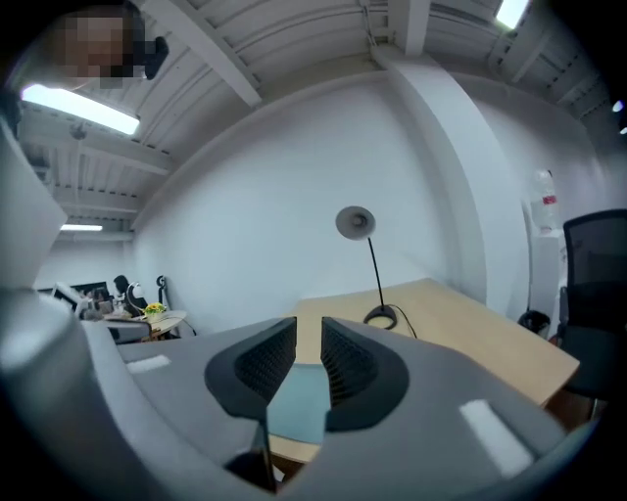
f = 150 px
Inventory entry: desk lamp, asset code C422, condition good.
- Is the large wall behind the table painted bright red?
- No, the wall is white.
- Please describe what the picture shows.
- A wide-angle view from a gripper with two dark, textured fingers shows a light wooden table with a desk lamp against a white wall, with a dark chair to the right and a cluttered work area in the left background.
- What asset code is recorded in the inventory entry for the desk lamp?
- Asset code C422
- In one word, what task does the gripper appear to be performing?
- Grasping
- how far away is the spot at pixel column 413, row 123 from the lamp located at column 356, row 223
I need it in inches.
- 35.7 inches
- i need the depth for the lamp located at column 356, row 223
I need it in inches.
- 22.1 inches
